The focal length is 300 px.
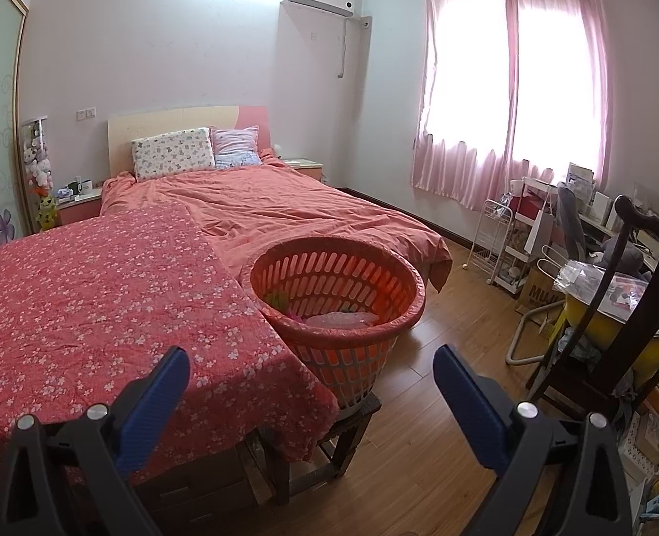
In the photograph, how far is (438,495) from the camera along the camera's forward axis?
2.344 feet

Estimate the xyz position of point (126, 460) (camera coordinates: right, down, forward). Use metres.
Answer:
(-0.054, 0.053, 0.054)

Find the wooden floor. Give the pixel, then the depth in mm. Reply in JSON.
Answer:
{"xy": [435, 416], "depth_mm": 1013}

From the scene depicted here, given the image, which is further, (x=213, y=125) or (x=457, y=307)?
(x=213, y=125)

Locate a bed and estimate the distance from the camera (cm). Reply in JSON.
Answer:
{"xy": [295, 207], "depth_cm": 152.5}

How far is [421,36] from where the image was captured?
2.186 metres

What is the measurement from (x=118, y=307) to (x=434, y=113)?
9.302 ft

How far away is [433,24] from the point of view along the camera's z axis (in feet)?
6.508

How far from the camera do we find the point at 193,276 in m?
0.386

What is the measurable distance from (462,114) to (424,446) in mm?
2478

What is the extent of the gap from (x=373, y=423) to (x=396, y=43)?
3331 millimetres

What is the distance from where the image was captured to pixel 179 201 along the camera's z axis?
1530mm

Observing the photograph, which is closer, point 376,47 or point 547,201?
point 547,201

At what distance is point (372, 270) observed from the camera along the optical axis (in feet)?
1.845

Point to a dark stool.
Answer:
(353, 430)

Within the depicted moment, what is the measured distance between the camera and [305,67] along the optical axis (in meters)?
2.609

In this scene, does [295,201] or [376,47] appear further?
[376,47]

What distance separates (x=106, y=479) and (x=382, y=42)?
3631mm

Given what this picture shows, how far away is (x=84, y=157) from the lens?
5.676ft

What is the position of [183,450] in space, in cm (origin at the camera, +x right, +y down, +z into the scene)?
(-14.6, 18.7, 23.3)

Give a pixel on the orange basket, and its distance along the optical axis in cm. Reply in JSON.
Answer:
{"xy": [406, 290], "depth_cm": 47.7}
